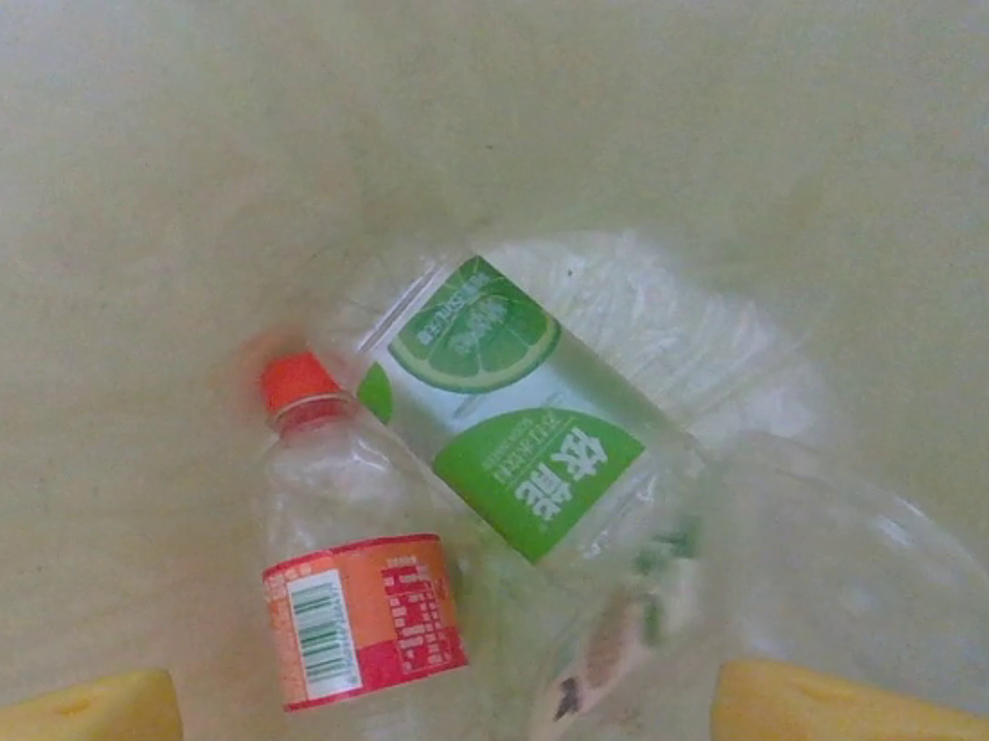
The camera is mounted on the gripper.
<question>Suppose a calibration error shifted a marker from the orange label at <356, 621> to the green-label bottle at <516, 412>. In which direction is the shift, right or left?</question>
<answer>right</answer>
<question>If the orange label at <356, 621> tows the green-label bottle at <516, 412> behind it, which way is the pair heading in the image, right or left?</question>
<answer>left</answer>
